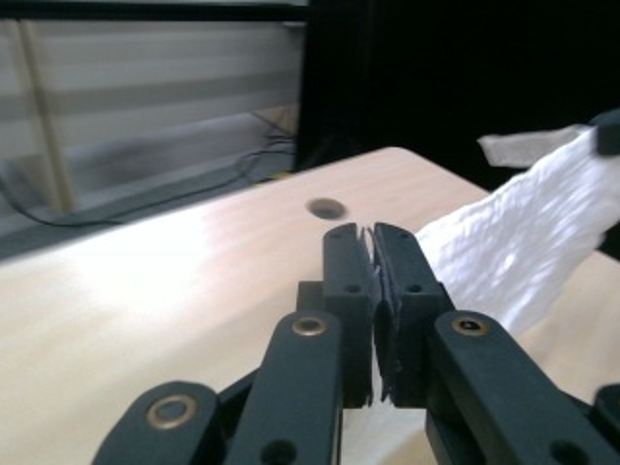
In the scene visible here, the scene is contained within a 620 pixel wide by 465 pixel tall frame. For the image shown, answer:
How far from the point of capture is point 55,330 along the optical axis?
1.075 feet

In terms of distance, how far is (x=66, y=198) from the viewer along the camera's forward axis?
139.0 cm

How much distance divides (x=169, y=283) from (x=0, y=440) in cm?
15.9

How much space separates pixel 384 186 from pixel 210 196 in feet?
3.731

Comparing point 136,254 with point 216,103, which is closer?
point 136,254

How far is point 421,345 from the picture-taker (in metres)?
0.077

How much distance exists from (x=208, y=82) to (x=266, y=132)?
0.623 meters

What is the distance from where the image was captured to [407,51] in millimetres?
1247

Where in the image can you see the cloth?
(524,241)

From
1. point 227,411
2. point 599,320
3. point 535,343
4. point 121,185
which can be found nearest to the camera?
point 227,411

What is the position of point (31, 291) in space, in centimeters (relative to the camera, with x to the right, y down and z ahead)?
(-23.1, 4.9, 35.5)

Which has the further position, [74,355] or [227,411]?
[74,355]

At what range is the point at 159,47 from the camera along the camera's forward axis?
1358 mm

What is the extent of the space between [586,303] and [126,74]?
137.2 centimetres

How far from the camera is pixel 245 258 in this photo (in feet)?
1.396

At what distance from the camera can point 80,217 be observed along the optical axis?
1.395 meters

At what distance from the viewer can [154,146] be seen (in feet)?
6.046

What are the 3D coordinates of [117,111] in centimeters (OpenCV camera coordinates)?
(-62.1, -39.1, 136.7)
